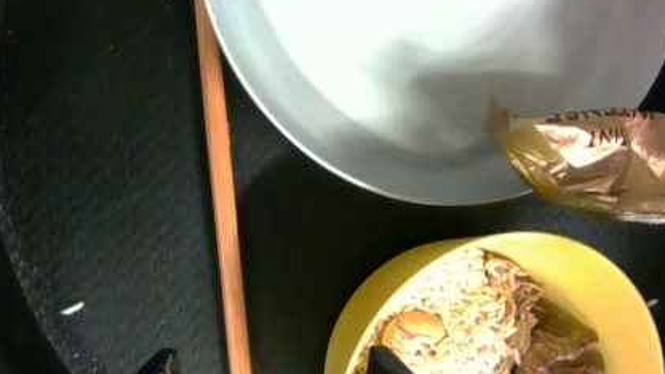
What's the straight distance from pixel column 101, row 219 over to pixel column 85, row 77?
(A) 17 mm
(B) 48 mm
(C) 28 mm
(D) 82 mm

(B)

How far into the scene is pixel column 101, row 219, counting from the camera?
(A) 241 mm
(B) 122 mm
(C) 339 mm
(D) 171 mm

(D)

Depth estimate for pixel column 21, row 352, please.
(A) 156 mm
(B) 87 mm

(A)

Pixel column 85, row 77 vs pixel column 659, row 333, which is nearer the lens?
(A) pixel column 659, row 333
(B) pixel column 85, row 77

(B)

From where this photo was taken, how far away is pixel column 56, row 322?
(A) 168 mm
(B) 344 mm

(A)

